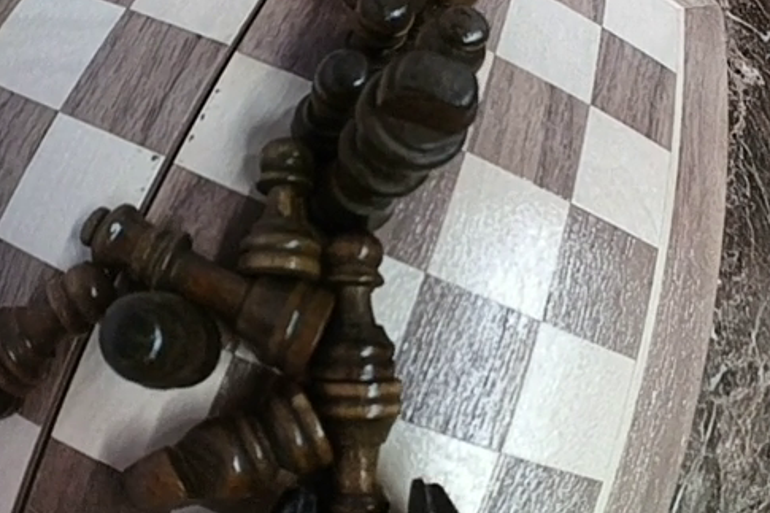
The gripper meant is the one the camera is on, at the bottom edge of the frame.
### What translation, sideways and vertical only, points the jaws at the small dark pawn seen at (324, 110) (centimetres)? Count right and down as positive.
(-0.8, -6.5)

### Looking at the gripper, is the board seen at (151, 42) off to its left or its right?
left

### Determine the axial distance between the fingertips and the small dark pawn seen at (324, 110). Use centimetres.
3.6

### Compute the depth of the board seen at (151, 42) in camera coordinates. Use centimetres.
11.6

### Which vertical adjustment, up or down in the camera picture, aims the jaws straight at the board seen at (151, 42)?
up

